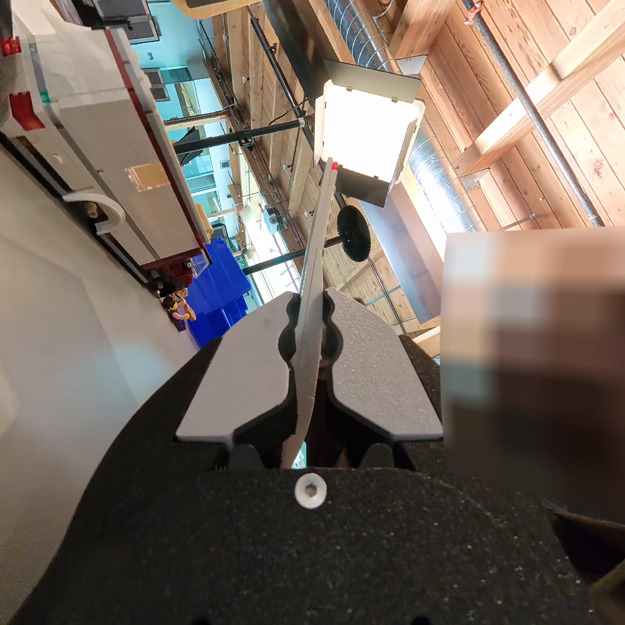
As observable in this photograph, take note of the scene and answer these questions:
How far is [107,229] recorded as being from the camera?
17.2cm

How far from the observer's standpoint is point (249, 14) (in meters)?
4.233

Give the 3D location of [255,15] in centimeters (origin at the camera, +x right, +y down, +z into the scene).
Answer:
(-96.0, -498.6, 440.6)

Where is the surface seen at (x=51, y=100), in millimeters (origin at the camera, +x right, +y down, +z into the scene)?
(-117, -95, 118)

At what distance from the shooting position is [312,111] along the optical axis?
4.309m

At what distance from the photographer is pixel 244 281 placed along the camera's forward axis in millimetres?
455

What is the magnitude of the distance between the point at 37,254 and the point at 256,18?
638.7 cm

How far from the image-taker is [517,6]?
1806 millimetres

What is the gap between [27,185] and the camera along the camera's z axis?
4.85 inches

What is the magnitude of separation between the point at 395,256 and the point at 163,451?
256.9cm

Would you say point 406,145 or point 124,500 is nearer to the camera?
point 124,500

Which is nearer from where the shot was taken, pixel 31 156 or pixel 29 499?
pixel 29 499

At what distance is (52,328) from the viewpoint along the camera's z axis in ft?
0.329

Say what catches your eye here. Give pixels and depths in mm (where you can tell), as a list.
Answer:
- wooden ceiling (507, 101)
- bright lamp panel (365, 135): 731 mm

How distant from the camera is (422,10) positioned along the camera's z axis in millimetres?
2064

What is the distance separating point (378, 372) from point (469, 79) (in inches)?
126.92

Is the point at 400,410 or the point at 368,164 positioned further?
the point at 368,164

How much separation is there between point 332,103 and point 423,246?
207.1 centimetres
